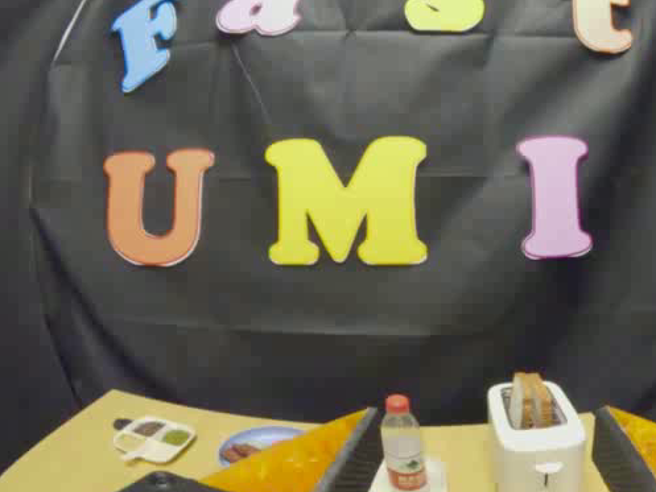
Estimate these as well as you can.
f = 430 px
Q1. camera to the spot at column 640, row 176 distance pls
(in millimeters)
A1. It's about 768 mm away.

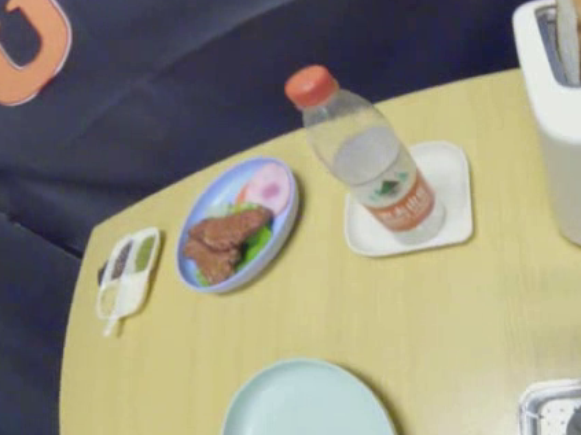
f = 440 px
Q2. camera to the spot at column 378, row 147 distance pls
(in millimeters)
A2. It's about 328 mm away.

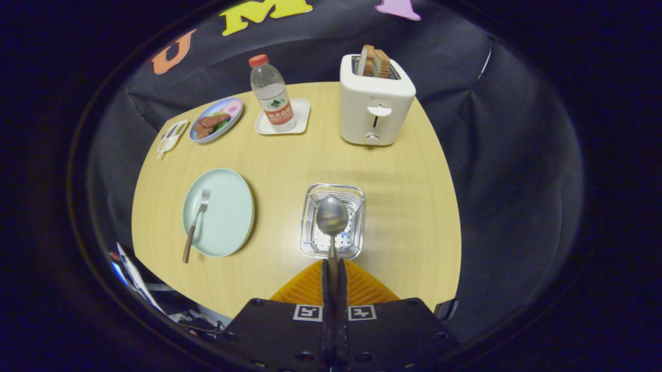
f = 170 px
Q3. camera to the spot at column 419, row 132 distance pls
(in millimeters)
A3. It's about 374 mm away.

